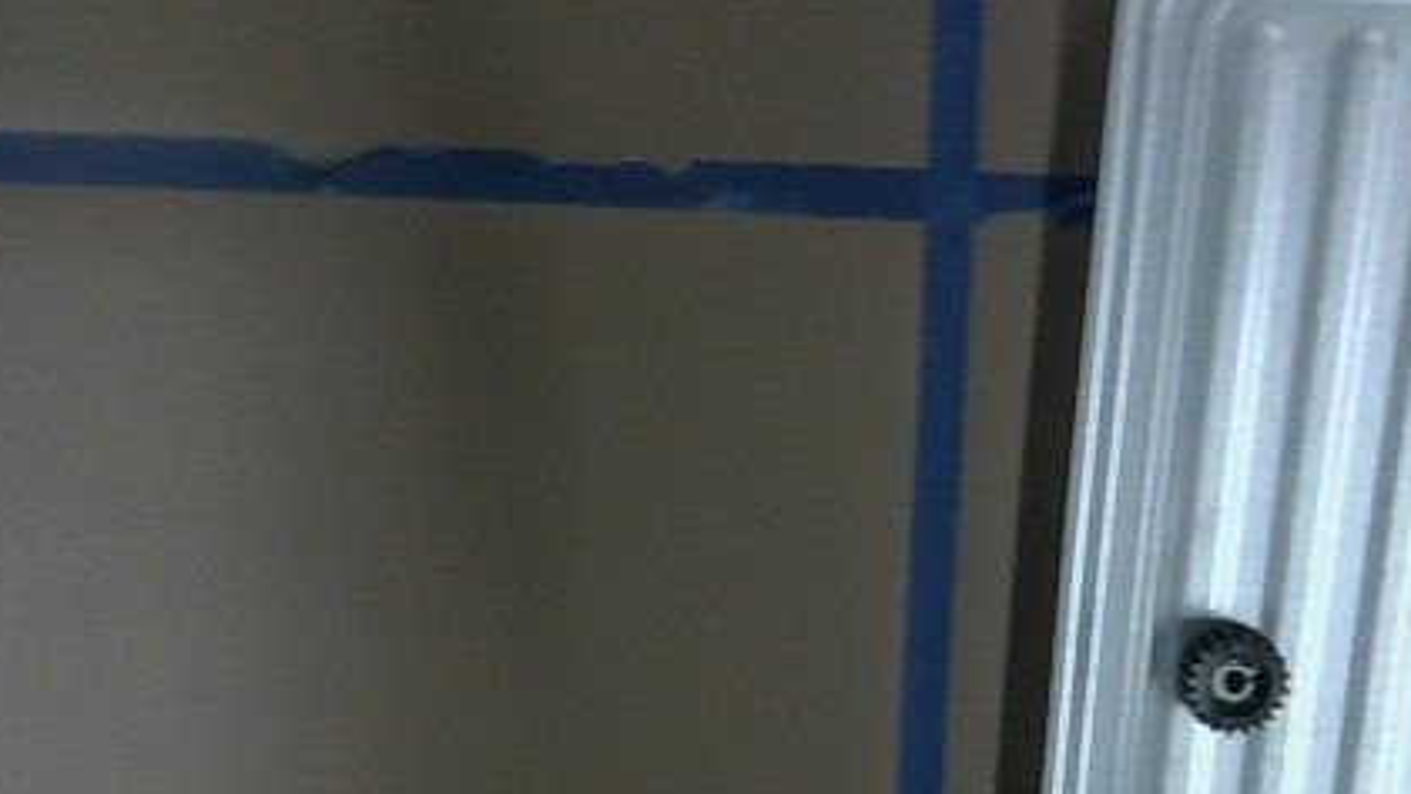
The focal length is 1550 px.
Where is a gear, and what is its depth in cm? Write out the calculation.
Location: (1231, 671)
Edges: (1233, 621), (1233, 732)
Apparent span = 732 - 621 = 111 px
True span ≈ 2.2 cm
Distance = focal length * true span / apparent span = 1550 * 2.2 / 111 = 30.7 cm
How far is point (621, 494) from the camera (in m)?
0.32
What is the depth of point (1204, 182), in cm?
30.3
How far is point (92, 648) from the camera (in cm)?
32.9
